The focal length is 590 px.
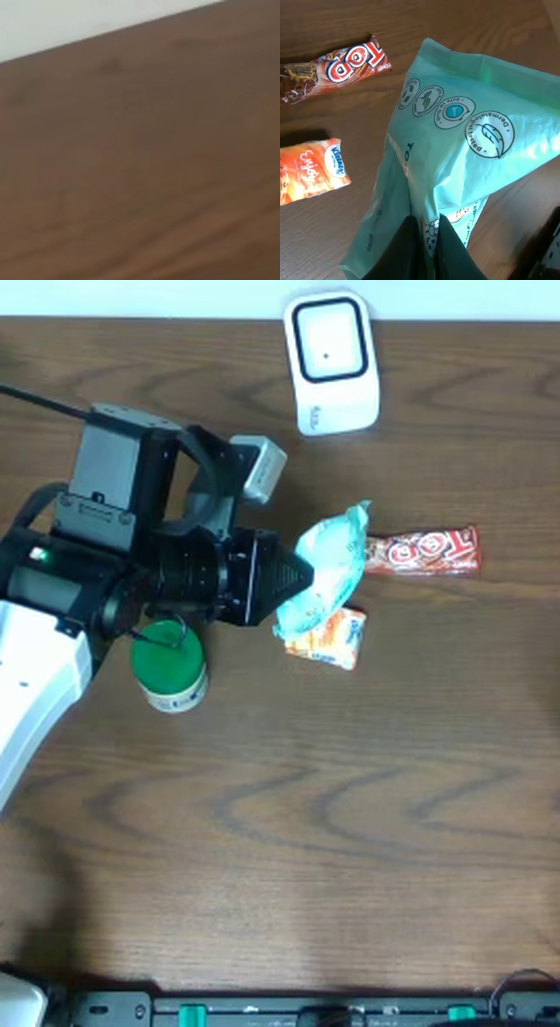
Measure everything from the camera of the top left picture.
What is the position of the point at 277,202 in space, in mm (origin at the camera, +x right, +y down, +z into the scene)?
(79, 37, 352)

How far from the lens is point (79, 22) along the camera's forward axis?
1.959 feet

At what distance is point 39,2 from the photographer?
57.7 cm

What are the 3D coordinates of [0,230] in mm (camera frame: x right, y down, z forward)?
(-90, 58, 375)

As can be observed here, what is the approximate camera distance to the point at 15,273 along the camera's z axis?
0.338 metres

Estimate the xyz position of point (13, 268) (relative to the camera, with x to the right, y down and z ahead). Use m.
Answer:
(-0.075, 0.076, 0.343)

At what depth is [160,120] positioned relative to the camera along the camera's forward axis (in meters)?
0.448

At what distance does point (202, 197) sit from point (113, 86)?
176 mm

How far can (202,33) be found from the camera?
1.855 ft

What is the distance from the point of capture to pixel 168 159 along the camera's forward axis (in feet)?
1.332

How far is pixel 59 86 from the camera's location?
53.0 centimetres

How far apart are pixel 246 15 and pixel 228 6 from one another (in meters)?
0.035

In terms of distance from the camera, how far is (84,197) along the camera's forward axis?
0.387 meters

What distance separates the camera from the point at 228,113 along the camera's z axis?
44.2 cm
